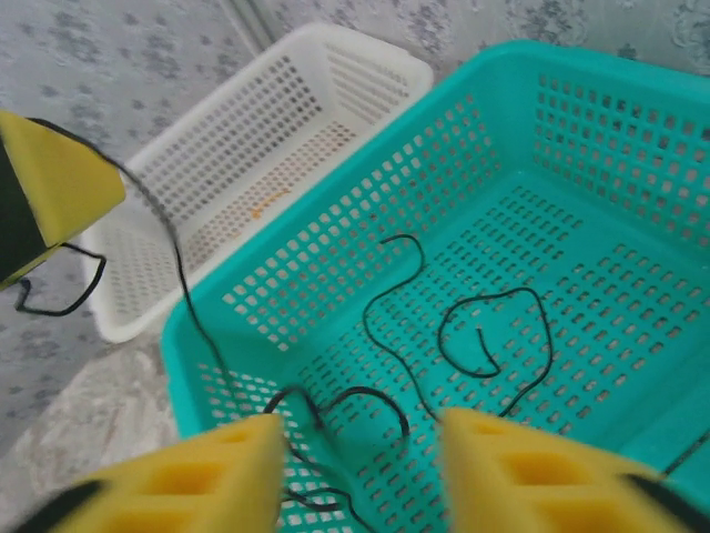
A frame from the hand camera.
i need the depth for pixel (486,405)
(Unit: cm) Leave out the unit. 28.9
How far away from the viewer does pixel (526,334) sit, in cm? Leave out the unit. 30.4
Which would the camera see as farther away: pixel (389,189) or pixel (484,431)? pixel (389,189)
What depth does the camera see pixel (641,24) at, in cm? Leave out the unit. 28.6
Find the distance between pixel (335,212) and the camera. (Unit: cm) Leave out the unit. 33.5
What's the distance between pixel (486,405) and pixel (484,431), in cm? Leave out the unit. 22.7
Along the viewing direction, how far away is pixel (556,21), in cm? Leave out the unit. 32.1
